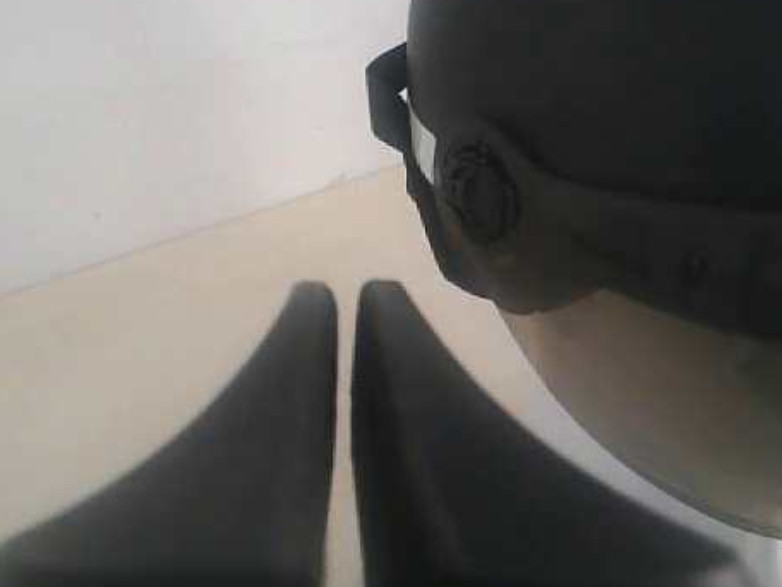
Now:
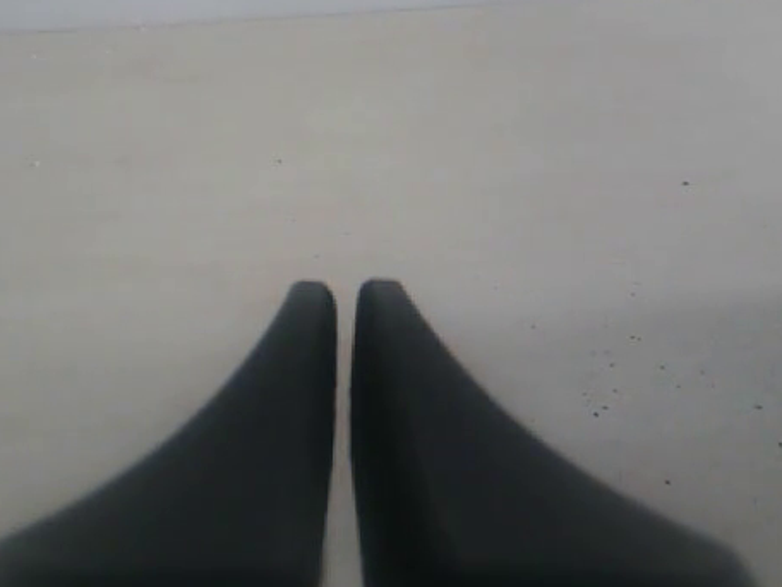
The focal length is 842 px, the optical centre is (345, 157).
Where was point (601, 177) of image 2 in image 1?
hidden
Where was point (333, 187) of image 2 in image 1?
hidden
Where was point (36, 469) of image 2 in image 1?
out of view
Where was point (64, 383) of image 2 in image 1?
out of view
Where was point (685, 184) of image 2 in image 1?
hidden
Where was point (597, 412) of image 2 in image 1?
out of view
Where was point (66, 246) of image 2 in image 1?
out of view
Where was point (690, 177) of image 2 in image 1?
hidden
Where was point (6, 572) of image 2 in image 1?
on the gripper
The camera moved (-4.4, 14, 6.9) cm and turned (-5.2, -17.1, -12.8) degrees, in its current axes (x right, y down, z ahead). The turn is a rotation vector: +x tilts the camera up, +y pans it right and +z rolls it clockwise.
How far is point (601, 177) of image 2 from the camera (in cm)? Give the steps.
Match in image 1: hidden, so can't triangulate
Depth ≈ 46.0 cm
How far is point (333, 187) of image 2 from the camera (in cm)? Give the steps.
Match in image 1: hidden, so can't triangulate
Depth ≈ 46.8 cm
